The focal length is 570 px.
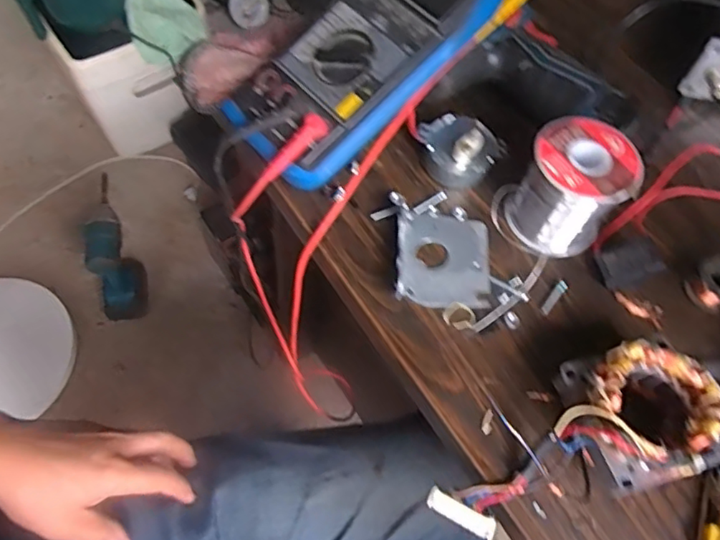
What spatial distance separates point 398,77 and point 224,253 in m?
0.763

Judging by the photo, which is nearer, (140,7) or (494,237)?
(494,237)

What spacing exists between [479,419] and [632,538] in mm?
99

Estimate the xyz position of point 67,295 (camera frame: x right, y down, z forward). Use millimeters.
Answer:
(-612, 53, 1169)

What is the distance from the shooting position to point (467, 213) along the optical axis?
41.2cm

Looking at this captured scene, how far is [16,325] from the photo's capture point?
1.125 m

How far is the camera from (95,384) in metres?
1.100

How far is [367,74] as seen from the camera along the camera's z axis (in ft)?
1.254

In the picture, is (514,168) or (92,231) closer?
(514,168)

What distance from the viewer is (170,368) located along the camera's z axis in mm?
1135

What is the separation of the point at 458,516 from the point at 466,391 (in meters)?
0.071

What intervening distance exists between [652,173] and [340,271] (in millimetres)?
244

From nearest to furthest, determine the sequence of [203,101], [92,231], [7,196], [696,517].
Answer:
[696,517] < [203,101] < [92,231] < [7,196]

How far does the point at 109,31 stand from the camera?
1.074m

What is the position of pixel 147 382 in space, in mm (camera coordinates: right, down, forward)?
(-424, 224, 1119)

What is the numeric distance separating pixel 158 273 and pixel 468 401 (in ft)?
3.277

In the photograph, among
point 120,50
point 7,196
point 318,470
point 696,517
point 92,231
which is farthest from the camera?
point 7,196

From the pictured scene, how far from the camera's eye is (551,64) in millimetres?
430

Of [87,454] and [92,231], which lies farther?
[92,231]

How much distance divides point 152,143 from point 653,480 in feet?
4.158

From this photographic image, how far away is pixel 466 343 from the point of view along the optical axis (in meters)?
0.366

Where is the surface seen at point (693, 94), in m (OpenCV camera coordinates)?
(0.270, -0.142, 0.481)

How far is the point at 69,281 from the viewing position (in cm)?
118.2
